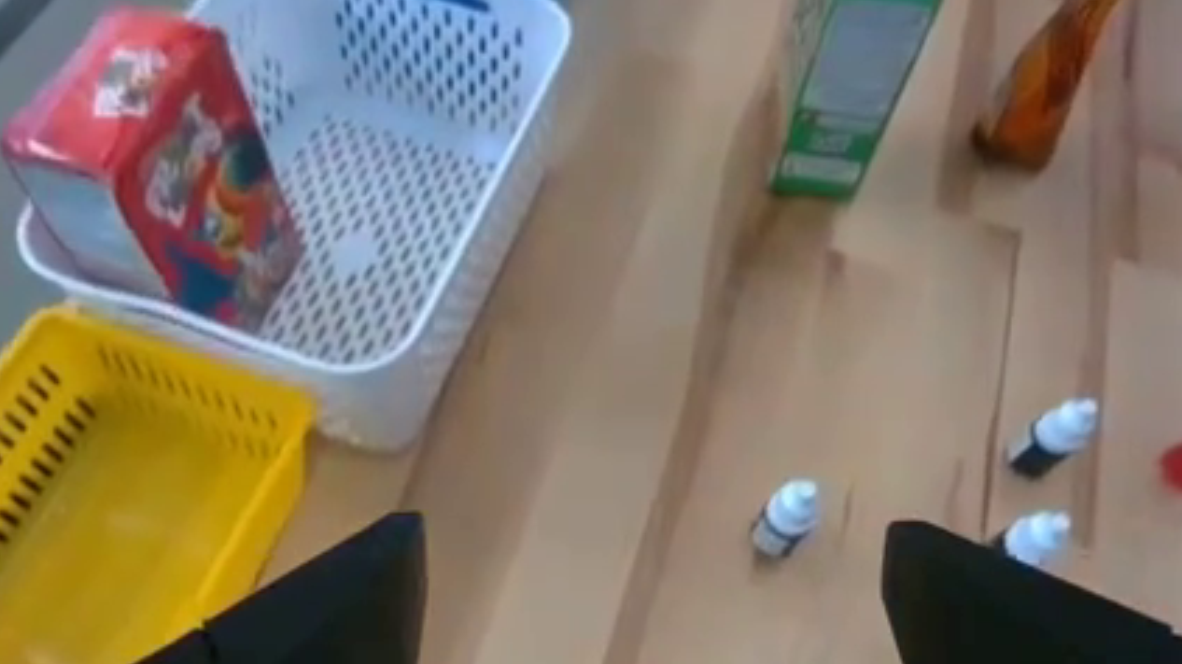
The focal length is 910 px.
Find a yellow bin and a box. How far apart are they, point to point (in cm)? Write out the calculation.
Yellow bin: pixel (74, 528), depth: about 34.4 cm
Box: pixel (135, 152), depth: about 27.4 cm
Offset across the image: about 13.7 cm
Depth offset = 34.4 - 27.4 = 7.0 cm
Straight-line distance = sqrt(offset across the image^2 + depth offset^2) = sqrt(13.7^2 + 7.0^2) = 15.4 cm
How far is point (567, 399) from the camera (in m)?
0.384
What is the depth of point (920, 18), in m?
0.345
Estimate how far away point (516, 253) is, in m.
0.418
